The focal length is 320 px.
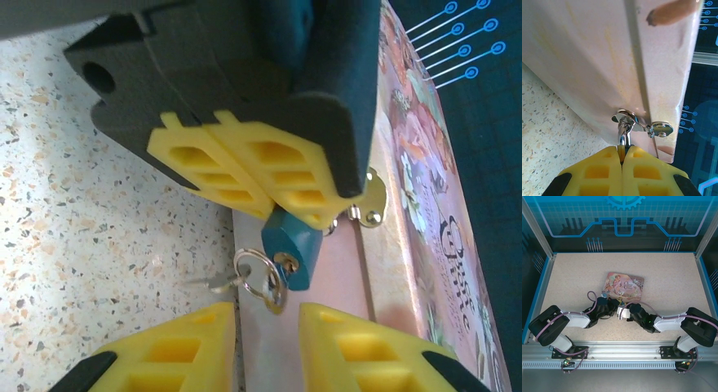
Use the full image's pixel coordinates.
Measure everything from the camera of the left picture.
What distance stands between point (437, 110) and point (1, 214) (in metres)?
0.261

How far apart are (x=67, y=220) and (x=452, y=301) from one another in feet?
0.554

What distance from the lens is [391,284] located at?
0.109 m

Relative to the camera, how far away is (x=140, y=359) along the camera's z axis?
0.062 meters

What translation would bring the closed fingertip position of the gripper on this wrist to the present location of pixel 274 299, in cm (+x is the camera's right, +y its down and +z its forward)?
(0.3, -0.2, 1.0)

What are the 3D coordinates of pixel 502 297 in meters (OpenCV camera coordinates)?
(0.380, 0.156, 0.500)

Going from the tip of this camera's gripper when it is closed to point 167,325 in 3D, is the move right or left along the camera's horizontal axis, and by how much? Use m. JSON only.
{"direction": "left", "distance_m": 0.024}

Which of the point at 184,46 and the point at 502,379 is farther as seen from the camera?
the point at 502,379

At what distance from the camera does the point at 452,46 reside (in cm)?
50.7

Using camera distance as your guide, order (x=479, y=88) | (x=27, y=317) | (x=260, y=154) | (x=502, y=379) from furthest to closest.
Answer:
(x=479, y=88), (x=502, y=379), (x=27, y=317), (x=260, y=154)

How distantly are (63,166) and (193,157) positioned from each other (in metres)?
0.086

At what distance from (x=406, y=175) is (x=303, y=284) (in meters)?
0.069

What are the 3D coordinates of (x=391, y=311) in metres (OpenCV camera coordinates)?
(0.044, 0.038, 0.108)

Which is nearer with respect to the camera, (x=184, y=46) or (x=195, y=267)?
(x=184, y=46)

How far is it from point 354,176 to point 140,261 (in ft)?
0.371

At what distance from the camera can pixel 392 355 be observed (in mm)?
64

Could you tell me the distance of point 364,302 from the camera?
114 millimetres

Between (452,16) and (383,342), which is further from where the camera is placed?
(452,16)

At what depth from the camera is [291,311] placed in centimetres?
13.4

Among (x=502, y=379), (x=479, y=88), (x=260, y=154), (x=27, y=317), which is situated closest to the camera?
(x=260, y=154)

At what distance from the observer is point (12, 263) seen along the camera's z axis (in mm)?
110

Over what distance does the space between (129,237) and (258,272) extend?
0.068 meters

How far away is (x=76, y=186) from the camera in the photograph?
131 mm

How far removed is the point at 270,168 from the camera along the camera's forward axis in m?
0.066

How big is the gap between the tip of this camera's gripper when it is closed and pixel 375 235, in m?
0.049

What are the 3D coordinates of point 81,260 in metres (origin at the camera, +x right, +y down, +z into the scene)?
(-0.072, 0.024, 0.126)

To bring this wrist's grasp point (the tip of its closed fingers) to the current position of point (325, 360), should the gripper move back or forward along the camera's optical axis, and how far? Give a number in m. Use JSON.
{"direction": "back", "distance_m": 0.032}
